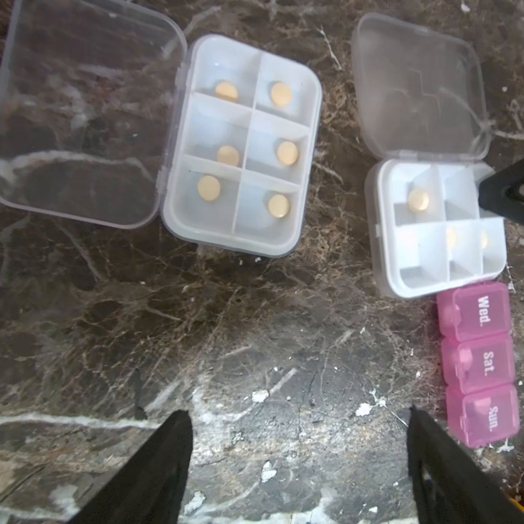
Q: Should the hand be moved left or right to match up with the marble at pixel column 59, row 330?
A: left
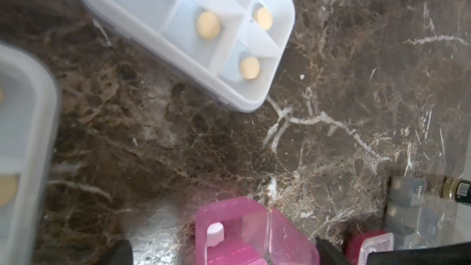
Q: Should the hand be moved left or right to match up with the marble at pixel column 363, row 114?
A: right
